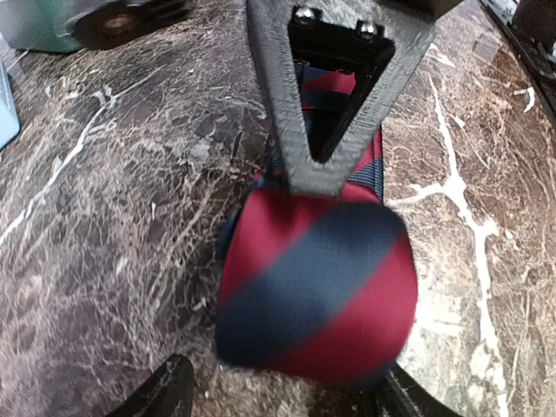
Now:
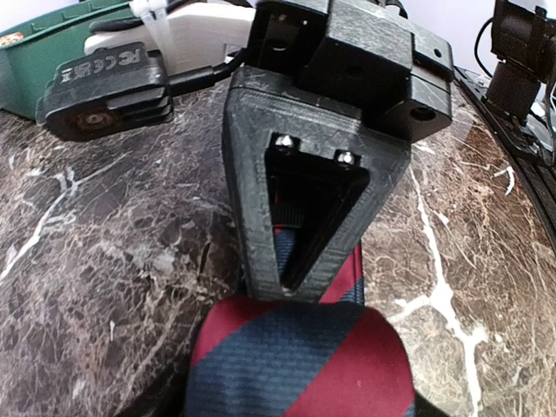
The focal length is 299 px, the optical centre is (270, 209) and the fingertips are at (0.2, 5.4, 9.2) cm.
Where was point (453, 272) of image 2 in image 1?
[467, 168]
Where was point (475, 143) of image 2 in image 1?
[497, 62]
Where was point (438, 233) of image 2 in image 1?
[453, 133]
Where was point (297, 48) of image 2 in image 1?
out of view
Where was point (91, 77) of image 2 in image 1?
out of view
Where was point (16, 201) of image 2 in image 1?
[58, 121]
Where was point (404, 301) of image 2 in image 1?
[419, 186]
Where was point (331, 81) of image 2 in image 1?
out of view
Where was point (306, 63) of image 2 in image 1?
out of view
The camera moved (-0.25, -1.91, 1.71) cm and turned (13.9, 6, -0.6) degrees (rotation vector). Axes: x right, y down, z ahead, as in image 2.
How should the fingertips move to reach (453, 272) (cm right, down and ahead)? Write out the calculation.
Match in image 1: (467, 168)
Lens distortion: too large to triangulate
Depth by eye: about 13.4 cm
Right of the camera: about 9.6 cm
Down from the camera: about 3.3 cm
From the fingertips = (right, down, depth) - fingertips = (9.6, 3.3, 13.4) - (0.2, 5.4, 9.2) = (9.4, -2.1, 4.2) cm
Is that point where the fingertips would close? no
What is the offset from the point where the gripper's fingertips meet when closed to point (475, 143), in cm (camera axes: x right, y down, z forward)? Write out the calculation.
Match in image 1: (497, 62)
Lens distortion: too large to triangulate
Depth by eye: about 23.4 cm
Right of the camera: about 19.6 cm
Down from the camera: about -6.3 cm
From the fingertips = (right, down, depth) - fingertips = (19.6, -6.3, 23.4) - (0.2, 5.4, 9.2) = (19.4, -11.7, 14.2) cm
Is that point where the fingertips would close? no
